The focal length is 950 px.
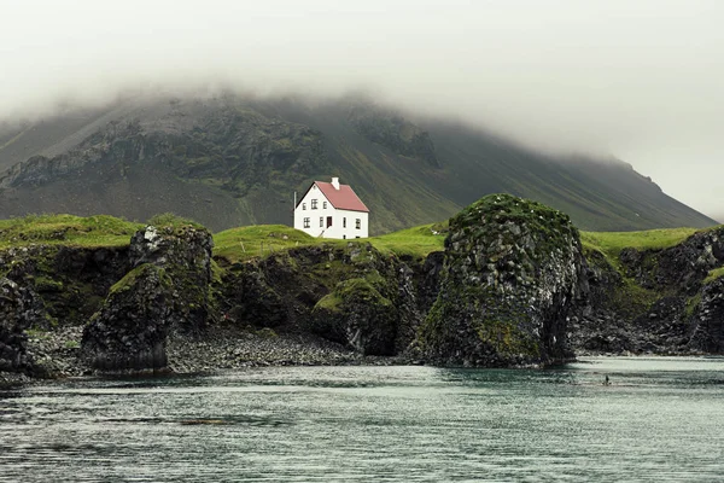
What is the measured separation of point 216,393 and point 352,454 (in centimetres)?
3136

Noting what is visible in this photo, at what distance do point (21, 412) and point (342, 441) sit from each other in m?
22.5

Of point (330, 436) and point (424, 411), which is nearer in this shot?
point (330, 436)

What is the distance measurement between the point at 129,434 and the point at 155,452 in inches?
258

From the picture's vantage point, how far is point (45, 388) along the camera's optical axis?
77562mm

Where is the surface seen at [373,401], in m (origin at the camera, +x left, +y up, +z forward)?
(-0.89, -12.43, 73.56)

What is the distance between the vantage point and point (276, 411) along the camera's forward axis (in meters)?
66.4

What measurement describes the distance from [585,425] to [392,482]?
79.2 feet

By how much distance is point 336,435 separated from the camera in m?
55.5

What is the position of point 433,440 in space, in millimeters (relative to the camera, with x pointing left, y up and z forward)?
(-4097, -11326, 54000)

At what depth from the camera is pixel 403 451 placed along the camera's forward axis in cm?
4988

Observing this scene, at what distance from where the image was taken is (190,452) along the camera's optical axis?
4819 cm

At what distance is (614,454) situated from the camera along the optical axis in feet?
161

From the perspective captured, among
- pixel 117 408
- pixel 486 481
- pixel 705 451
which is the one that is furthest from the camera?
pixel 117 408

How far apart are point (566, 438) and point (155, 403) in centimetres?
3042

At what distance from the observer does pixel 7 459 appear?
4459cm

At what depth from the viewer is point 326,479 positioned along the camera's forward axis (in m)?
41.2

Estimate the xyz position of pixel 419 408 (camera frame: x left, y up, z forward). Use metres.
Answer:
(-4.18, -12.18, 69.00)

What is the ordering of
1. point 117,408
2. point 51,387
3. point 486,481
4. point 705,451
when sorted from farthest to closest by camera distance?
1. point 51,387
2. point 117,408
3. point 705,451
4. point 486,481

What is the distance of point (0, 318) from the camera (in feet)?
262

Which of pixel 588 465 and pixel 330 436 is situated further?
pixel 330 436

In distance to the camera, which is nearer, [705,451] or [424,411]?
[705,451]

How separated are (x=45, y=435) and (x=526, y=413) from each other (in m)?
32.8
